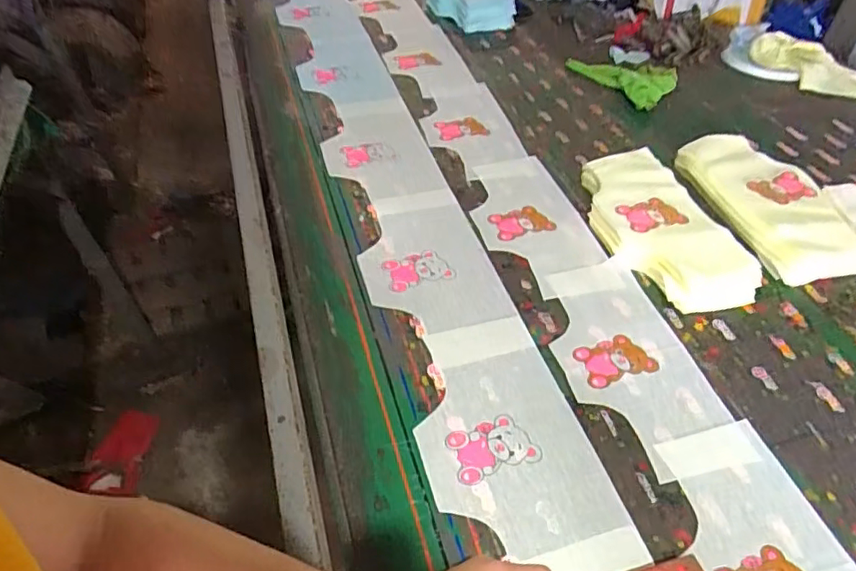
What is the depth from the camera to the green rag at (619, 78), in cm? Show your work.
Opposite edges: (566, 68), (677, 76)
Real size across the line of sight ≈ 22.3 cm
Size in pixels = √((677 − 566)² + (76 − 68)²) = 111 px
Focal length ≈ 570 px
Depth = focal length × real size ÷ size in pixels = 570 × 22.3 ÷ 111 = 114.5 cm
